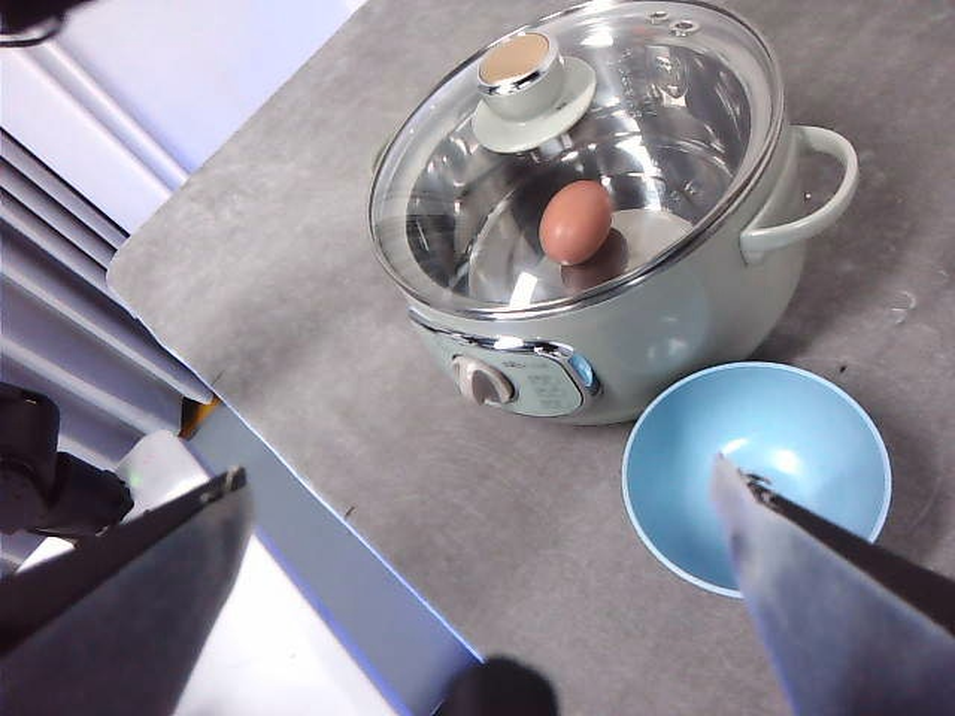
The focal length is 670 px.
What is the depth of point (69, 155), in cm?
132.3
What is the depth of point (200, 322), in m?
0.670
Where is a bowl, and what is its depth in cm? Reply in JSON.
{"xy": [781, 421], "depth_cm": 36.0}
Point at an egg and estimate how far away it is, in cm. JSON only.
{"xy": [575, 223], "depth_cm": 41.3}
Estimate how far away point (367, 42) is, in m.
0.844
